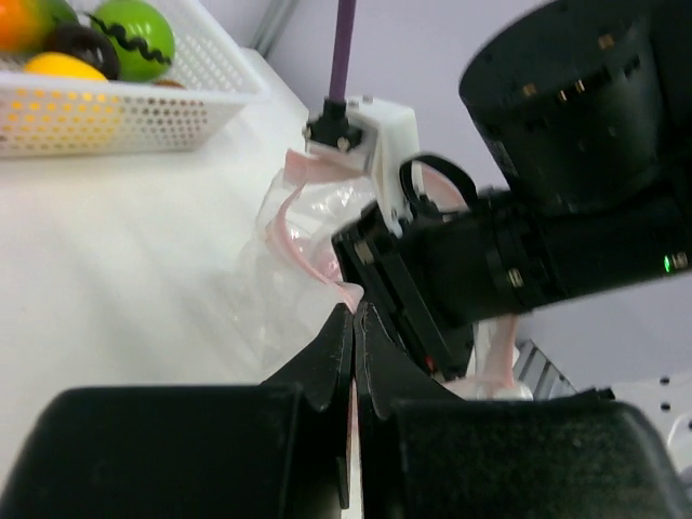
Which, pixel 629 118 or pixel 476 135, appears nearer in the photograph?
pixel 629 118

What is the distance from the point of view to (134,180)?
404 millimetres

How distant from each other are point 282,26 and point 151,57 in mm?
408

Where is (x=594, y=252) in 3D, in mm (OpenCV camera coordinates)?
(96, -3, 167)

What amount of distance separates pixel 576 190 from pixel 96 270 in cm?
33.0

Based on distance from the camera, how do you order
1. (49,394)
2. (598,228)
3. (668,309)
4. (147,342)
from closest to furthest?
(598,228)
(49,394)
(147,342)
(668,309)

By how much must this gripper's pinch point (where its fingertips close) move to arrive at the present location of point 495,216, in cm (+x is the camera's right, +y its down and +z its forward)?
(6.3, -3.9, 3.9)

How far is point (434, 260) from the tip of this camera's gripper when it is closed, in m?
0.068

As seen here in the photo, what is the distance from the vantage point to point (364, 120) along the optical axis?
0.626ft

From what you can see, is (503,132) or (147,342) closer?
(503,132)

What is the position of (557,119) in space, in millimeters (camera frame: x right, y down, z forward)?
(61, -42, 124)

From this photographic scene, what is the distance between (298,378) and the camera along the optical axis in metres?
0.083

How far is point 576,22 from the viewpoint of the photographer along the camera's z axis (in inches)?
4.99

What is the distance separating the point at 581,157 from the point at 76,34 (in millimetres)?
450

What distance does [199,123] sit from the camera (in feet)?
1.397

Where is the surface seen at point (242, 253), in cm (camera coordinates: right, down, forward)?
(-11.0, -0.7, 42.8)

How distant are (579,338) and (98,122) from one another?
2.201ft

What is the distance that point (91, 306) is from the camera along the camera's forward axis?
0.304 metres

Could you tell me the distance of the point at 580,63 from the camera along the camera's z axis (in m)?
0.118

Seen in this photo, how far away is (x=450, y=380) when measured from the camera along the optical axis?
0.212 m

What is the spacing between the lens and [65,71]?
0.335m

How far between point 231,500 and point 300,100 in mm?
832

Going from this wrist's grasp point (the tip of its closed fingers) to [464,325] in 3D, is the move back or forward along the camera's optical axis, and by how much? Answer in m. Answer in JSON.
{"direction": "forward", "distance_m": 0.060}

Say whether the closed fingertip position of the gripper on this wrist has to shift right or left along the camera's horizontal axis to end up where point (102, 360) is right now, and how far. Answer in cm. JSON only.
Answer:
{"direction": "left", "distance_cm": 17.1}

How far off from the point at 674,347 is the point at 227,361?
59.5cm

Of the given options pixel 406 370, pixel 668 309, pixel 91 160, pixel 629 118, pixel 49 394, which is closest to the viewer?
pixel 406 370

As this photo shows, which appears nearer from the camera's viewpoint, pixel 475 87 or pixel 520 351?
pixel 475 87
